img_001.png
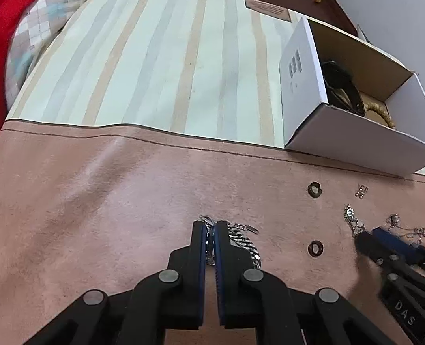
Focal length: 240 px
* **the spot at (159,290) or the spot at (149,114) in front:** spot at (159,290)
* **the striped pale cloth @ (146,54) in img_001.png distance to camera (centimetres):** 22.9
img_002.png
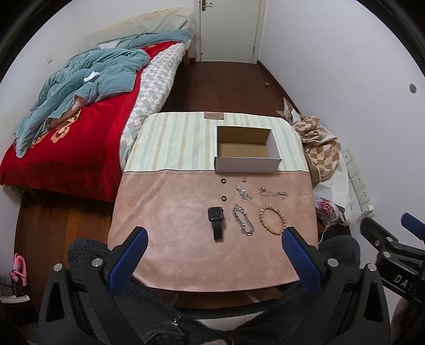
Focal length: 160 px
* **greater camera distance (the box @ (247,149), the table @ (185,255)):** box
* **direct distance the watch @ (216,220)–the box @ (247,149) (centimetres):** 27.1
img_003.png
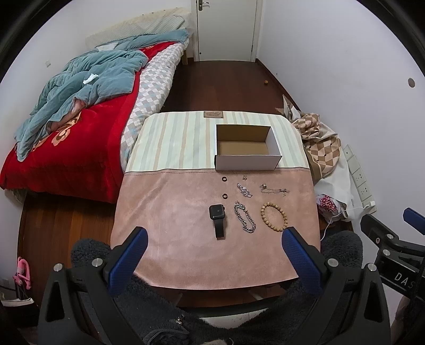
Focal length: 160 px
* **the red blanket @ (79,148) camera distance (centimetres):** 46.1
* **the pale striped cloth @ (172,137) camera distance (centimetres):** 53.3
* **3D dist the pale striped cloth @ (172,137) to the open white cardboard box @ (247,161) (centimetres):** 26.9
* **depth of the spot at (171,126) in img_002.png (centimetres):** 56.2
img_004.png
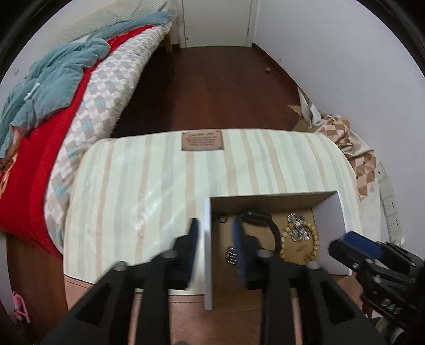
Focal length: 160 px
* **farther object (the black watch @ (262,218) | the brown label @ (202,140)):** brown label
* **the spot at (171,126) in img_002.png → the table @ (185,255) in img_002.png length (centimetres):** 44.0
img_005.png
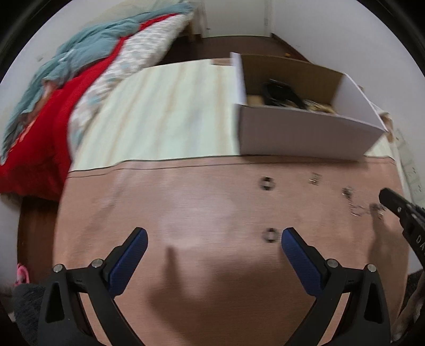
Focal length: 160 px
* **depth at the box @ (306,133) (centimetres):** 13.4
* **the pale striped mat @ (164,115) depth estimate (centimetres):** 22.1
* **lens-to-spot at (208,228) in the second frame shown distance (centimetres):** 38.8
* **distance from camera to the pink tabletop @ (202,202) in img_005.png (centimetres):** 16.1
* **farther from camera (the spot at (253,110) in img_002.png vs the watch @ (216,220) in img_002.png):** spot at (253,110) in img_002.png
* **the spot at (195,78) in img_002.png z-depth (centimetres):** 166.0
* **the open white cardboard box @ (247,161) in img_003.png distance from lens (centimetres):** 43.6
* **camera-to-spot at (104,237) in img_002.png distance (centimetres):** 75.9
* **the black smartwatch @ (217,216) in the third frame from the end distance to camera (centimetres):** 35.3
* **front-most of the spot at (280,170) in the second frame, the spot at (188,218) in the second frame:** spot at (188,218) in the second frame
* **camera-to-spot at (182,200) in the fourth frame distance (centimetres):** 24.1
